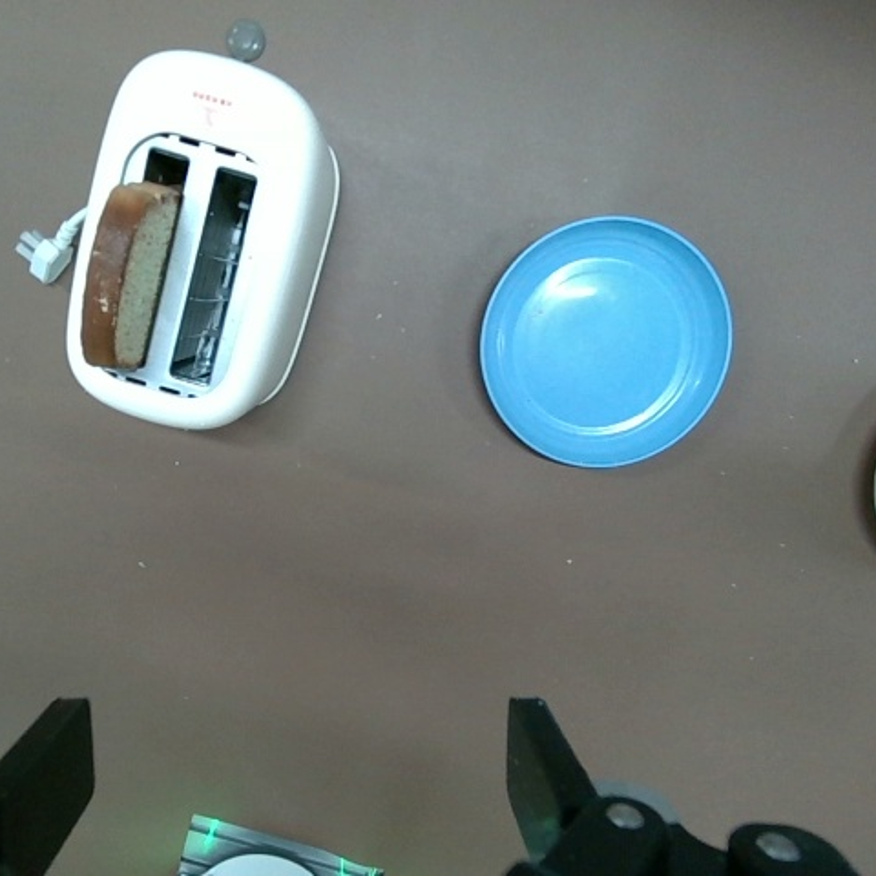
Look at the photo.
If the right half of the photo were blacked out, could you still see the toaster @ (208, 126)? Return JSON.
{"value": "yes"}
Pulling the blue plate @ (606, 323) to centre it in the picture: is the leading edge its left or right side? Return JSON.
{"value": "left"}
